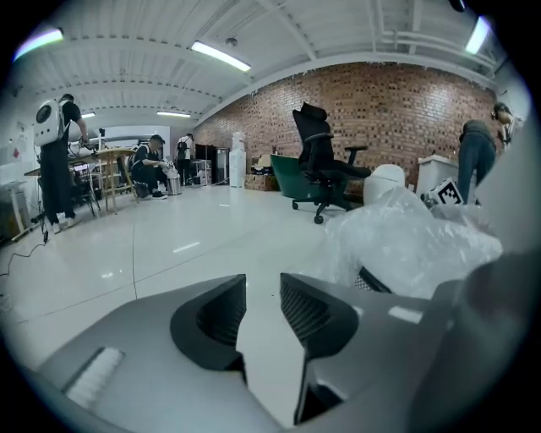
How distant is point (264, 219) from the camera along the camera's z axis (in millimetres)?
975

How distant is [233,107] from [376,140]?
3.494 m

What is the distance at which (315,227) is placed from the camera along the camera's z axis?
855 millimetres

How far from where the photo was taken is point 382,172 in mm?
1209

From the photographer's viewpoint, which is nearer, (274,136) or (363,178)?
(363,178)

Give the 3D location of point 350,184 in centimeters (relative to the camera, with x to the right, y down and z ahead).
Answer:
(132.1, -47.9, 177.9)

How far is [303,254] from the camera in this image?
22.13 inches

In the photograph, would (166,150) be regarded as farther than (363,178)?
Yes

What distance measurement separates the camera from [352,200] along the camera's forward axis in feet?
5.905

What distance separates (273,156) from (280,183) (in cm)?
41.8

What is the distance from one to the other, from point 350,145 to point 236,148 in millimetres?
2308

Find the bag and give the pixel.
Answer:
(407, 240)

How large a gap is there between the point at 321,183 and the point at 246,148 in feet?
8.185

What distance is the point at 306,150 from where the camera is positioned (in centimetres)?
102.7

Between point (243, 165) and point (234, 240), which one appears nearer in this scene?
point (234, 240)

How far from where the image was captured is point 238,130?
9.727ft

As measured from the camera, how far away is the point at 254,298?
341mm

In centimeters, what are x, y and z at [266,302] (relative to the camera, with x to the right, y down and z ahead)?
(0.0, 25.4, 32.8)
